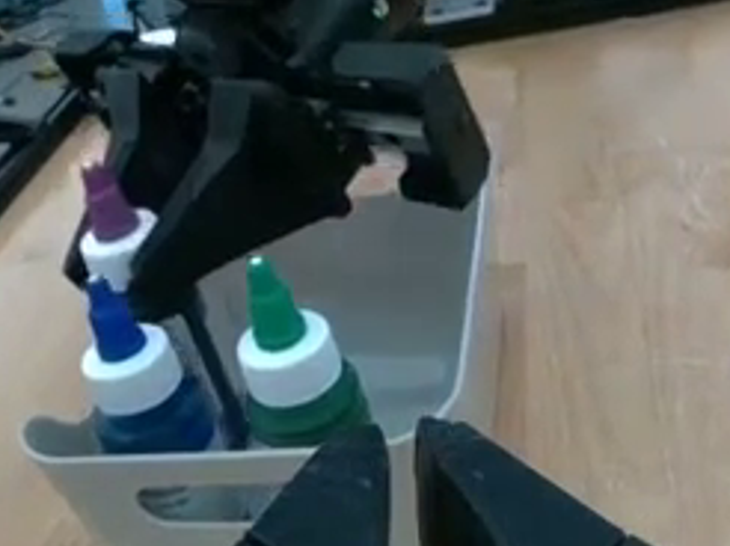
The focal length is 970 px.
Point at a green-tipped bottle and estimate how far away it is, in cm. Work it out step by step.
Location: (298, 372)
Endpoints: (241, 367), (331, 336)
Apparent size = sqrt((331 - 241)^2 + (367 - 336)^2) = 95 px
Physical size: about 2.6 cm
Distance = focal length * physical size / apparent size = 970 * 2.6 / 95 = 26.5 cm
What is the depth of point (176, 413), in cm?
28.7
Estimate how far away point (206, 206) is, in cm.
30.4
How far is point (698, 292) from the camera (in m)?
0.406
